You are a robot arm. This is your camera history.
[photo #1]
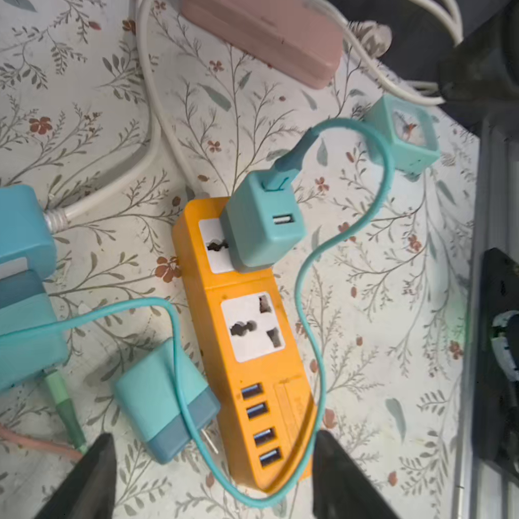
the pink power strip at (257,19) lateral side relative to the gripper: Right.
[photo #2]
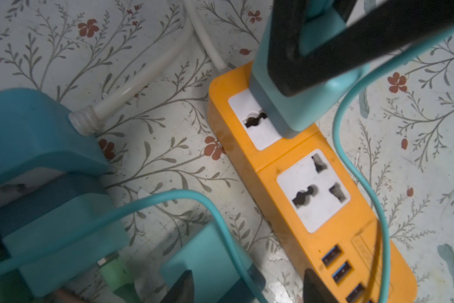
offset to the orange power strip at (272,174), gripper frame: Right by 1 centimeter / up by 4 centimeters / forward by 3 centimeters.
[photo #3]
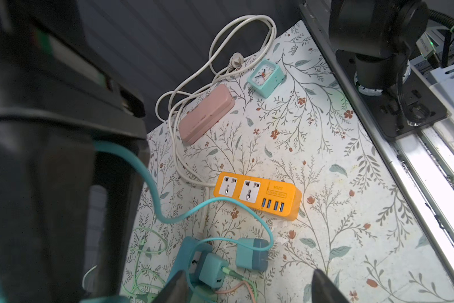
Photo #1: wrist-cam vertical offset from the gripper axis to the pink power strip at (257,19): Up by 13 centimeters.
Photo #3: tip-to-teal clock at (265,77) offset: Right by 4 centimeters / up by 7 centimeters / forward by 39 centimeters.
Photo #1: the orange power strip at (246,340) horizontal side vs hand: Right.
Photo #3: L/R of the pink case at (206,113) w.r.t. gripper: Left.
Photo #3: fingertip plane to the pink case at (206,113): 42 centimeters.
